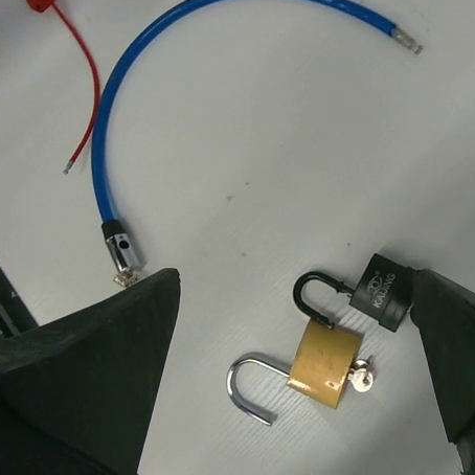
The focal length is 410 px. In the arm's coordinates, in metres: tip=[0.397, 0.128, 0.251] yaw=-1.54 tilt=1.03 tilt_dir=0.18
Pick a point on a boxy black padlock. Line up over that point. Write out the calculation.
Boxy black padlock: at (383, 292)
Where the gripper would land: (359, 284)
Gap right in the image ≈ 0.021 m
Gap up in the image ≈ -0.007 m
Image right, in the arm's axes = (cos(yaw), sin(yaw)) = (cos(-1.54), sin(-1.54)) = (0.031, -1.000)
Image up, in the arm's axes = (-sin(yaw), cos(yaw)) = (1.000, 0.031)
Move = gap right × image right + gap up × image up = 0.021 × (0.031, -1.000) + (-0.007) × (1.000, 0.031) = (-0.006, -0.021) m
Goal = tip + move = (0.397, 0.128) + (-0.006, -0.021) = (0.391, 0.107) m
Distance to move = √((-0.006)² + (-0.021)²) = 0.022 m
Lined up to begin with (within 0.02 m)? 0.022 ≥ 0.02, so no
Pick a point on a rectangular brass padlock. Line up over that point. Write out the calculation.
Rectangular brass padlock: at (328, 352)
Where the gripper would land: (359, 284)
Gap right in the image ≈ -0.030 m
Gap up in the image ≈ -0.059 m
Image right, in the arm's axes = (cos(yaw), sin(yaw)) = (cos(-1.54), sin(-1.54)) = (0.031, -1.000)
Image up, in the arm's axes = (-sin(yaw), cos(yaw)) = (1.000, 0.031)
Move = gap right × image right + gap up × image up = -0.030 × (0.031, -1.000) + (-0.059) × (1.000, 0.031) = (-0.060, 0.028) m
Goal = tip + move = (0.397, 0.128) + (-0.060, 0.028) = (0.337, 0.156) m
Distance to move = √((-0.060)² + 0.028²) = 0.066 m
Lined up to begin with (within 0.02 m)? 0.066 ≥ 0.02, so no
